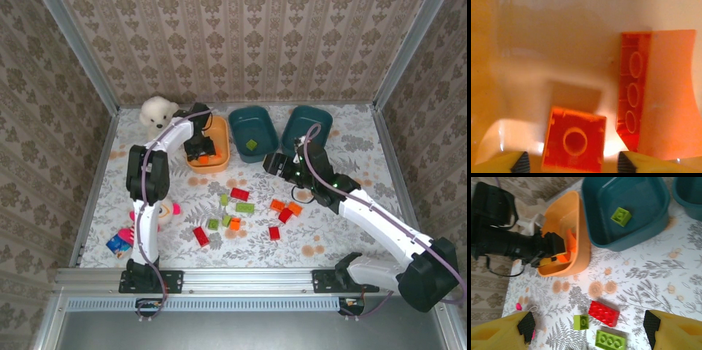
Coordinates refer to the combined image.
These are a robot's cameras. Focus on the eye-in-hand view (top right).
### Which horizontal and vertical shift centers the end effector on the longer orange brick at (657, 107)? Use a full sentence.
To face the longer orange brick at (657, 107) head-on, the hand should translate 3.8cm right and 3.3cm up.

### wrist cam: the small orange brick at (574, 142) above or below the jaws' center line, how far
Use a full sentence.
Measured in the wrist cam image, the small orange brick at (574, 142)'s vertical distance from the end effector's aim line is 0.4cm up.

### Forward distance along the approach axis, fingertips to the small orange brick at (574, 142)? Use a full sentence.
The gripper's remaining advance to be level with the small orange brick at (574, 142) is 0.9cm.

